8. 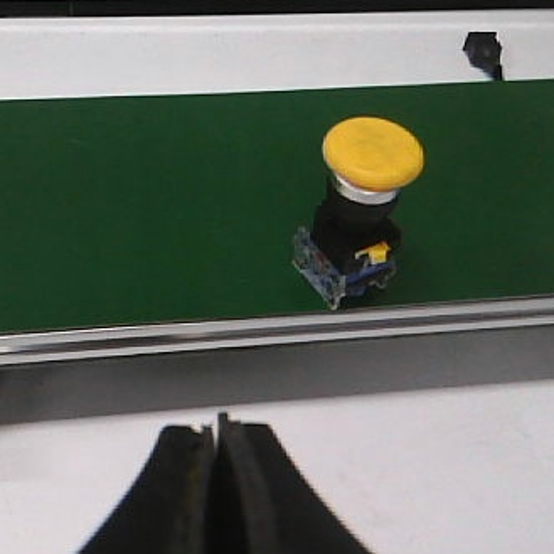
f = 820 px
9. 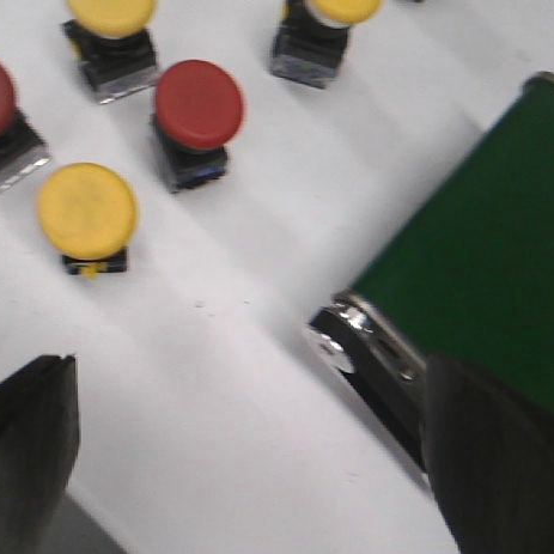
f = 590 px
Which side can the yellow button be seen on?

left

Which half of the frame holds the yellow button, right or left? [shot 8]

right

